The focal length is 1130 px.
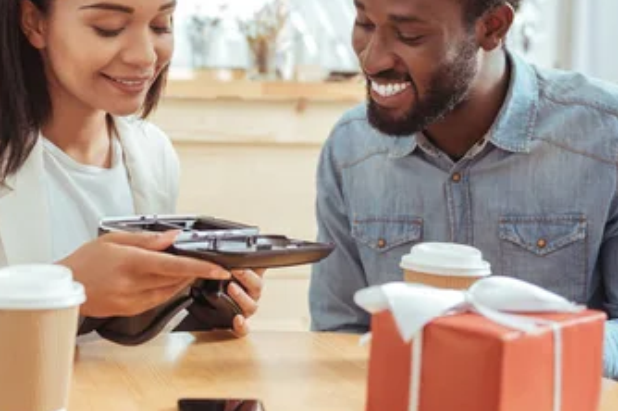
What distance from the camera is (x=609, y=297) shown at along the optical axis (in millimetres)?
1728

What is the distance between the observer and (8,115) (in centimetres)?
152

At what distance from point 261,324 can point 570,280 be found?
5.40 feet

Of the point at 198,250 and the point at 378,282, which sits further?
the point at 378,282

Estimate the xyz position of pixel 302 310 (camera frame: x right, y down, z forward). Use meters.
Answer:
(-0.02, 0.32, 3.44)

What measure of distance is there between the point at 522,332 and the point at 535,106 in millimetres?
891

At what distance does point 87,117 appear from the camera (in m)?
1.66

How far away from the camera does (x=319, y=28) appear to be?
21.9ft

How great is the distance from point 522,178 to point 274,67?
8.82 feet

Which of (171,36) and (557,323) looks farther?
(171,36)

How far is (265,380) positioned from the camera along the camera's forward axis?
123 cm

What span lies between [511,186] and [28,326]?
96 centimetres

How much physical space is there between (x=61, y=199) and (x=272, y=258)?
512 mm

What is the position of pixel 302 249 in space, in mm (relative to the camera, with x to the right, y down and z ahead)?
(-7, 47, 1232)

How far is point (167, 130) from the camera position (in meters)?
3.38

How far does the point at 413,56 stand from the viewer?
5.46ft

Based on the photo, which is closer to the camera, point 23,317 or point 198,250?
point 23,317

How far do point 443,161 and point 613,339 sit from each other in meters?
0.44

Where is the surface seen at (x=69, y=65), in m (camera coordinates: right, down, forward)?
(-0.33, -0.19, 1.54)

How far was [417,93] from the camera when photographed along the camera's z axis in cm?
167

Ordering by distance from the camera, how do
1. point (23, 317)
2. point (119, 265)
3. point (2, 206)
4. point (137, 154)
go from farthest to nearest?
point (137, 154), point (2, 206), point (119, 265), point (23, 317)

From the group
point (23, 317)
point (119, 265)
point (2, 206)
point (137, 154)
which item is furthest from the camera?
point (137, 154)

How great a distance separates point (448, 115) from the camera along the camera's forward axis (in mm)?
1782
